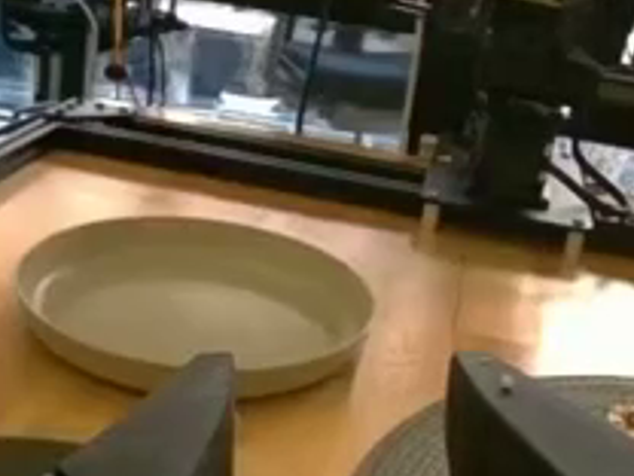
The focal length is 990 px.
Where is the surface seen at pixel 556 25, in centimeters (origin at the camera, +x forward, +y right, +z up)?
(56.8, 13.5, 12.0)

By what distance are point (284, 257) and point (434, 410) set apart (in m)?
0.153

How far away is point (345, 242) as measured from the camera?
68.2 cm

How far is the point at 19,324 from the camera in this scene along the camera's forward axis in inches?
19.84

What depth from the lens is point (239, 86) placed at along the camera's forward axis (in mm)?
2504

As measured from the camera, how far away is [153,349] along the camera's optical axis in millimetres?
497

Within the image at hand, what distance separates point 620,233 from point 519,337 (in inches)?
7.66

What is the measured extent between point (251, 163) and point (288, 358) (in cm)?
29.5

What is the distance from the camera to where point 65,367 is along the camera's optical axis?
1.543 feet

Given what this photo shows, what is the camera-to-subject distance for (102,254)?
1.888ft

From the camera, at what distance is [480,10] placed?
21.62 inches

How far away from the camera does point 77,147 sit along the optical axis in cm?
79.9

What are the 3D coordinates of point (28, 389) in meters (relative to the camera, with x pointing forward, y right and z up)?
(0.448, -0.133, -0.069)

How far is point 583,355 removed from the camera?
0.565 metres

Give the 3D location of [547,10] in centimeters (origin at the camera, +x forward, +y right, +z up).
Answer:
(56.8, 13.0, 12.9)
